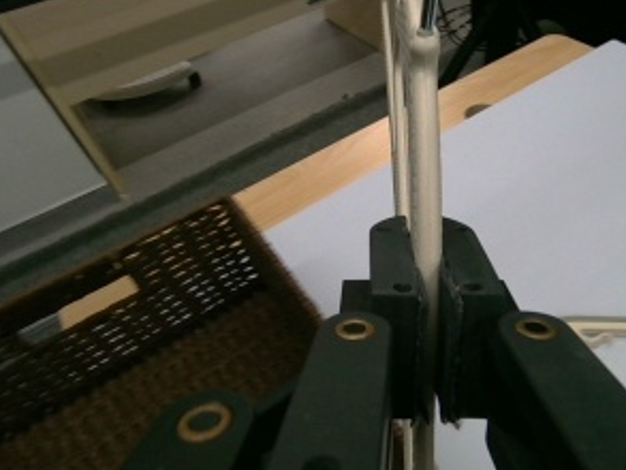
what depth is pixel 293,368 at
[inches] approx. 15.1 in
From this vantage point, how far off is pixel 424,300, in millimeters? approx. 87 mm
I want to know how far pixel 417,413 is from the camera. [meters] approx. 0.087 m
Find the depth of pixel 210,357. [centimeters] approx. 40.5 cm
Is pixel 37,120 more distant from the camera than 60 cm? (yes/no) yes
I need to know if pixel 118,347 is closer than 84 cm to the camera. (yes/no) yes
